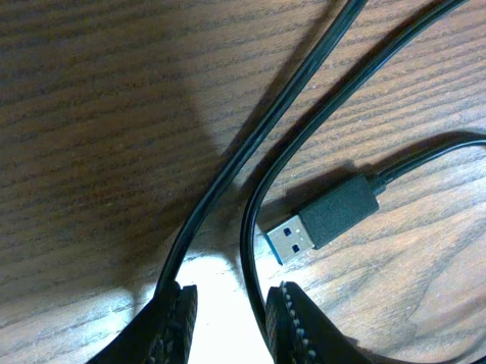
The approach-axis offset between the TCP and the USB plug at (327, 219) is 23 millimeters.
You point straight at the USB plug at (327, 219) after moving 32 millimeters to the right and 13 millimeters up.
